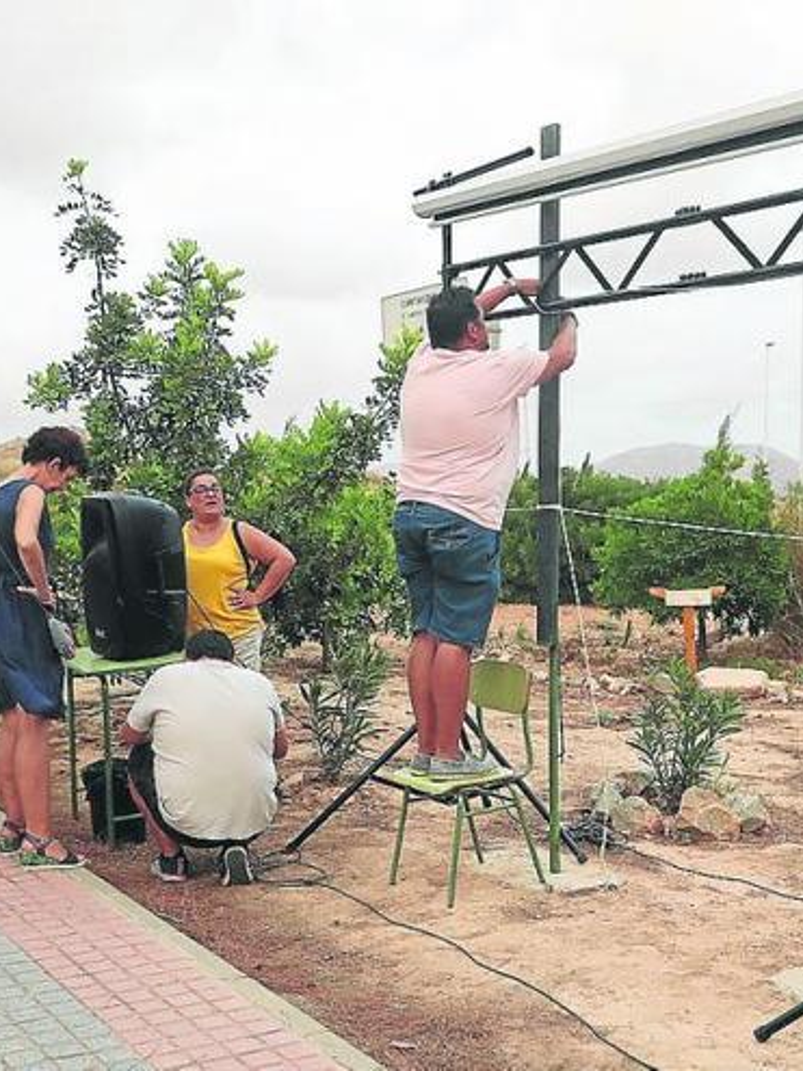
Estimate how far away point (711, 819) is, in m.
6.352
